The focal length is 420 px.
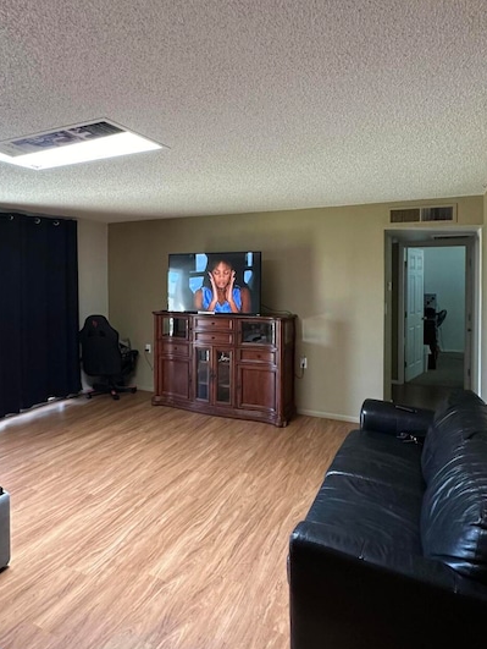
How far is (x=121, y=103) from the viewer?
163cm

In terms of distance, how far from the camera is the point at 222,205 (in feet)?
14.2

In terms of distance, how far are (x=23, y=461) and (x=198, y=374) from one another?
6.41 feet

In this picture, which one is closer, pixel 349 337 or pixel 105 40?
pixel 105 40

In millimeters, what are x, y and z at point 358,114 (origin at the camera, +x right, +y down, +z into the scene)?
(514, -956, 1819)

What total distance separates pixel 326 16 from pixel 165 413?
438 centimetres

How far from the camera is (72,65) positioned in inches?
51.7

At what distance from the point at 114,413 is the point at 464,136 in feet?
14.1

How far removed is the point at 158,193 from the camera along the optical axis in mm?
3548

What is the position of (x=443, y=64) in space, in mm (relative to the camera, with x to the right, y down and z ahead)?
(686, -902, 1382)

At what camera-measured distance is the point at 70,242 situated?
5012 millimetres

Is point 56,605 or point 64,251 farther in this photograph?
point 64,251

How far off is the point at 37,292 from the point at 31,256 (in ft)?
1.39

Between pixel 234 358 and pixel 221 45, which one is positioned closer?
pixel 221 45

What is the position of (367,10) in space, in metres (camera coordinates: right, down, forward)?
(0.34, -0.86, 1.07)

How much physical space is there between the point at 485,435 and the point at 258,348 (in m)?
2.64

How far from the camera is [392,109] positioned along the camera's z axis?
1.77 m

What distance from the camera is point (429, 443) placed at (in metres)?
2.60

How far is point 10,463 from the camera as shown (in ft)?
11.7

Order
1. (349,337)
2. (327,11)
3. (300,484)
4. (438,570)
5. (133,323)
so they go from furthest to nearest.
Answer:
(133,323), (349,337), (300,484), (438,570), (327,11)

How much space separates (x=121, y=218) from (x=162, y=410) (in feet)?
8.10

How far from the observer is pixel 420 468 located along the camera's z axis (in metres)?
2.60

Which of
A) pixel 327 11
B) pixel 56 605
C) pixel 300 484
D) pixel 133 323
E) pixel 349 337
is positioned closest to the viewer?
pixel 327 11
